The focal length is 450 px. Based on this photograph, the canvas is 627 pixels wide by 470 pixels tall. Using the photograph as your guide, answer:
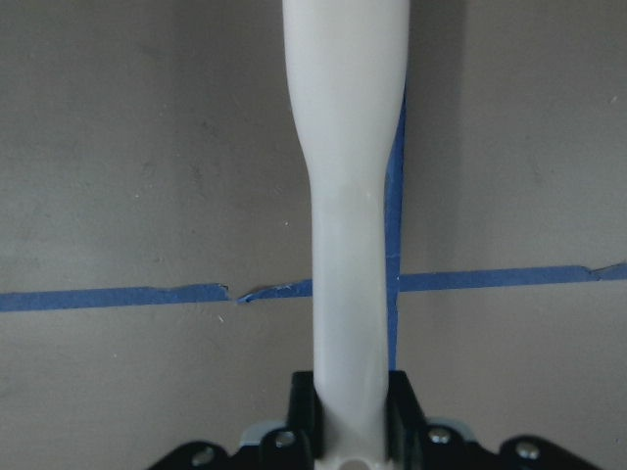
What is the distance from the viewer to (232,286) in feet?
0.747

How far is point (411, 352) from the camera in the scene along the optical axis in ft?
0.812

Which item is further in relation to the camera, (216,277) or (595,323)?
(595,323)

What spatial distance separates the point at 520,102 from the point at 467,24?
0.142 feet

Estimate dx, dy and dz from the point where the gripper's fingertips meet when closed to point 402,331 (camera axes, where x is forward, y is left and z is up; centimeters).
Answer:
(8.3, -3.3, 0.7)

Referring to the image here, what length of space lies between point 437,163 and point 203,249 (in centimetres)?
12.0

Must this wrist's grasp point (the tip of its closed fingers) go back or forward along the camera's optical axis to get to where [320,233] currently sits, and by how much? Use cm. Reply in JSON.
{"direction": "back", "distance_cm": 1.9}

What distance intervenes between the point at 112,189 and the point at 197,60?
0.071 metres

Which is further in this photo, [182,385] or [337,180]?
[182,385]

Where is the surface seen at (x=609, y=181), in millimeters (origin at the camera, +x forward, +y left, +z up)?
(225, -145, 25)

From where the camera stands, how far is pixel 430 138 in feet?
0.692

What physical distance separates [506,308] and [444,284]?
0.128ft

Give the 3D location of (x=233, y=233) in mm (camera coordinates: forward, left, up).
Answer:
(219, 42, -1)

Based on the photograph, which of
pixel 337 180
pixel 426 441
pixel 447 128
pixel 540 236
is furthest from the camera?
pixel 540 236

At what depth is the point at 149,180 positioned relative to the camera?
208 mm

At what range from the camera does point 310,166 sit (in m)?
0.146

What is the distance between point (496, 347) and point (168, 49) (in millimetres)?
223

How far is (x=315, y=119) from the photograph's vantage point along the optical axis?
0.141 meters

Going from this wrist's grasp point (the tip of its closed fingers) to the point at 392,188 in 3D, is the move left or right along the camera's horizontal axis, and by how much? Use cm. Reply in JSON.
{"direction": "right", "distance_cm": 2.4}

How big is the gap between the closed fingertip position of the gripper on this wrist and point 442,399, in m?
0.121

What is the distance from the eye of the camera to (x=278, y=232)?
0.723ft

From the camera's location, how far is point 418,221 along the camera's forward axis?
22.4 centimetres

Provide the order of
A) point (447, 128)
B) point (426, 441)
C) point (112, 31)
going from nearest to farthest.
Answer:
point (426, 441)
point (112, 31)
point (447, 128)

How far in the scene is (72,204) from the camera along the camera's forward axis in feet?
0.686

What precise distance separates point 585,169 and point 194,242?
0.194 m

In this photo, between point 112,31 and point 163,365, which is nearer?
point 112,31

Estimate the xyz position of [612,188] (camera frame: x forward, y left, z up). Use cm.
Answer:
(22.6, -14.7, 2.2)
